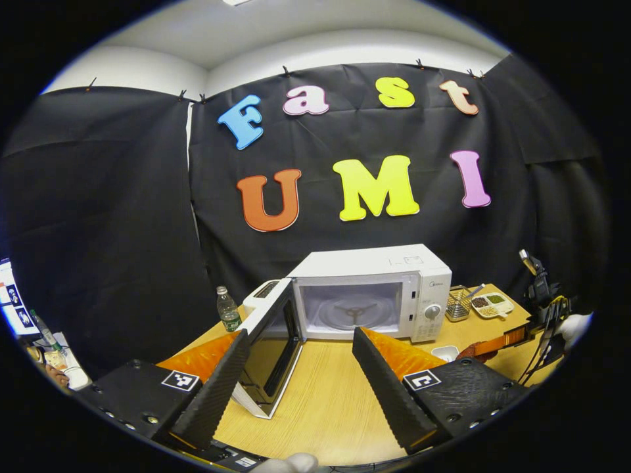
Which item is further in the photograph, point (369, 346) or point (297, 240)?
point (297, 240)

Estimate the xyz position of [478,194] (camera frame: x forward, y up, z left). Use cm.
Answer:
(70.5, 21.5, -72.4)

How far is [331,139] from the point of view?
2.739 ft

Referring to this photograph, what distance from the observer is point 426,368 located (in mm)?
75

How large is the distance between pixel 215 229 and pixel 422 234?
0.919m

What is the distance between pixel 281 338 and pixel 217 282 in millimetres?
688

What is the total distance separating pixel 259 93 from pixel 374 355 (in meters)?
1.228

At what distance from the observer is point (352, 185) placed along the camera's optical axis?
0.847 metres

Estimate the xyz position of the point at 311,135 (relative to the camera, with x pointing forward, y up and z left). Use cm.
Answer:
(84.2, 51.7, 1.5)

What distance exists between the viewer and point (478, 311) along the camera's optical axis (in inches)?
18.57

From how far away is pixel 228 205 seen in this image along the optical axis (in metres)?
0.900

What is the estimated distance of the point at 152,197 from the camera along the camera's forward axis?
2.335 ft

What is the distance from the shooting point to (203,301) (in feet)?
2.877

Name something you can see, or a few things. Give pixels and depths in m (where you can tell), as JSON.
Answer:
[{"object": "white boxy microwave oven", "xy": [372, 288], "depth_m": 0.669}, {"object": "pale wooden table", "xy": [334, 401]}, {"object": "wire metal basket", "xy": [458, 303]}, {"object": "small clear plastic bottle", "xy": [227, 309]}]

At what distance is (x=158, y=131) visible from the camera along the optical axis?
27.36 inches

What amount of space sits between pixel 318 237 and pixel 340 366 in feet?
1.925

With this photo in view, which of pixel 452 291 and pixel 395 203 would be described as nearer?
pixel 452 291
